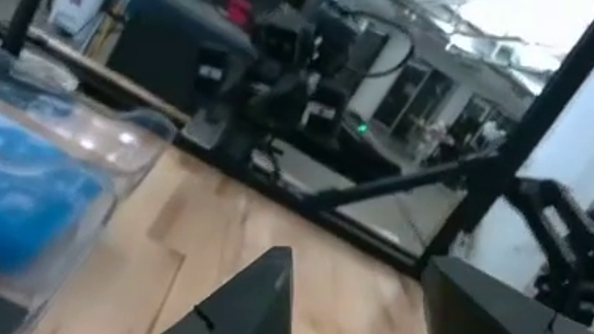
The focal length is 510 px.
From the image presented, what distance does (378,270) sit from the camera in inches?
23.52

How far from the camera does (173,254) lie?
412 mm

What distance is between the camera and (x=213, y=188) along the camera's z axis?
1.820 ft

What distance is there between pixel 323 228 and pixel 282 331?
21.14 inches

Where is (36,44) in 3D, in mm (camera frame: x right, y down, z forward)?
(-342, -161, 682)

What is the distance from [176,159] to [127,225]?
0.17m

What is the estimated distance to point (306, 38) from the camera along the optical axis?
1.841 ft

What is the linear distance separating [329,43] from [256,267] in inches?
20.08

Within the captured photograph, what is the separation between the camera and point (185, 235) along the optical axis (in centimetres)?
44.5

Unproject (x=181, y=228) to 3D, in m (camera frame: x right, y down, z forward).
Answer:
(-0.102, 0.054, 0.450)

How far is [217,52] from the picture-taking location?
0.58m

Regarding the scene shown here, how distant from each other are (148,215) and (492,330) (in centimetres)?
40.1

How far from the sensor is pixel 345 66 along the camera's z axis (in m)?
0.57

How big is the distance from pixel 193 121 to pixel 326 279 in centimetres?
26.1

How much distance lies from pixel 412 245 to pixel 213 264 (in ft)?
1.22

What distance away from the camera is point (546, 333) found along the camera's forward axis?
66 mm

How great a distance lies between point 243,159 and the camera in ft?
2.08

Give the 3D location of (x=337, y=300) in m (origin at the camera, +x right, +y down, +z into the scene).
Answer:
(0.040, 0.129, 0.485)
